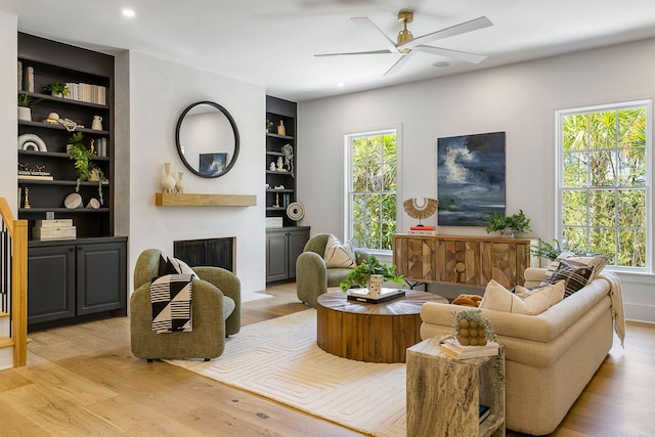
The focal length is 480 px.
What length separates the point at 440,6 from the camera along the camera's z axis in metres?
4.15

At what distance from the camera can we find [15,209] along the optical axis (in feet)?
14.2

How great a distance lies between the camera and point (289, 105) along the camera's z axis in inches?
307

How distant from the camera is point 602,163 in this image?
17.4 feet

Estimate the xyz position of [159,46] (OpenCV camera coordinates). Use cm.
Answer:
(-183, -187, 518)

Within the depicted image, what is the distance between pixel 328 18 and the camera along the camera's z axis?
4.43 m

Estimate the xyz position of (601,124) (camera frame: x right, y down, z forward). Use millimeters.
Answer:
(3043, -1047, 5305)

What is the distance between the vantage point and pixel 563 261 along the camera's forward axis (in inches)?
147

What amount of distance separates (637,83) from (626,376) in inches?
125

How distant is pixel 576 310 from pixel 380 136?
4.67 m

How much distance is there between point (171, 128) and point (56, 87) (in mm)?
1234

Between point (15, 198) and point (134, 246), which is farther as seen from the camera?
point (134, 246)

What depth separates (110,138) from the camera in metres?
5.45

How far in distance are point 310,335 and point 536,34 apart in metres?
3.71

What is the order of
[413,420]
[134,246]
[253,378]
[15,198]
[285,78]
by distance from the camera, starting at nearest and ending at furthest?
[413,420], [253,378], [15,198], [134,246], [285,78]

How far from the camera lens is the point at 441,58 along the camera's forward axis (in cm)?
553

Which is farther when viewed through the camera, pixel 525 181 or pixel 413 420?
pixel 525 181

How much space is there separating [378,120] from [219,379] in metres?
4.68

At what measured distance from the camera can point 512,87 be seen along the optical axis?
19.0ft

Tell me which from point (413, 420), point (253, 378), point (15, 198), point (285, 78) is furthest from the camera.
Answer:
point (285, 78)

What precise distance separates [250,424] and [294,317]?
8.18 feet

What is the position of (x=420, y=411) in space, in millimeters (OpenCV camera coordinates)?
(439, 918, 2264)

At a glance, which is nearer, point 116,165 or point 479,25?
point 479,25
